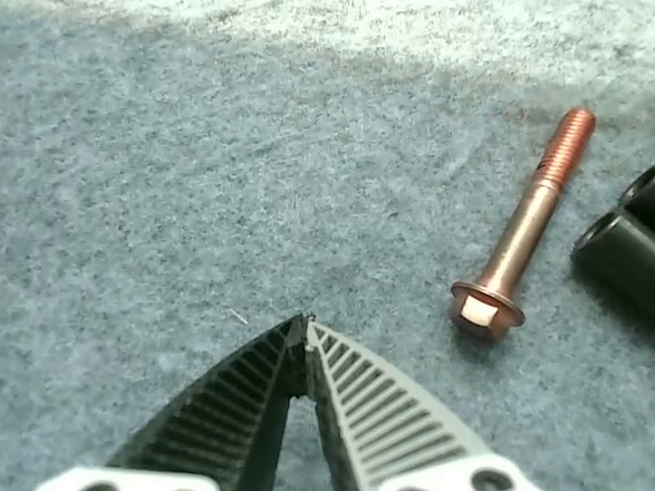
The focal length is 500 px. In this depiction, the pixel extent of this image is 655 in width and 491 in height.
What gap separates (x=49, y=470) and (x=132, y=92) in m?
0.12

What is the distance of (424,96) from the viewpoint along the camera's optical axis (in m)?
0.16

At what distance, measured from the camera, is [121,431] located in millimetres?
141

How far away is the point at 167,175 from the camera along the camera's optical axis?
0.16 m

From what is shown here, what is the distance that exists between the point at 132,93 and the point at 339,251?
0.277 ft

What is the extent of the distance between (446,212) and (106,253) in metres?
0.10

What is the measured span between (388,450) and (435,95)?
114 mm

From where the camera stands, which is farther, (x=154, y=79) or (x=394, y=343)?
(x=154, y=79)

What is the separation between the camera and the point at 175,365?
14.4cm

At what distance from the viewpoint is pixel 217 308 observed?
0.15m

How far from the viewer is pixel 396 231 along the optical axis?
0.493 feet

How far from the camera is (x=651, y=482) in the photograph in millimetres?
133

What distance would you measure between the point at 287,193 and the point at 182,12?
0.237 feet

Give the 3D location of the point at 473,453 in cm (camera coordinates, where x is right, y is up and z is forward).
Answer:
(2.4, -3.5, 8.3)

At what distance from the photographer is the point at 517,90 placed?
159 millimetres

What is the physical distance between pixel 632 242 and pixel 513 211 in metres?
0.03

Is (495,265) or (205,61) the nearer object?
(495,265)

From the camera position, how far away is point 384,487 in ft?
0.24

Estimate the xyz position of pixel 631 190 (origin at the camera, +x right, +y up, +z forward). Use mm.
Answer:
(89, 16, 147)

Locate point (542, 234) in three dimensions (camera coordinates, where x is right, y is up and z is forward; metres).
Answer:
(0.064, 0.003, 0.149)
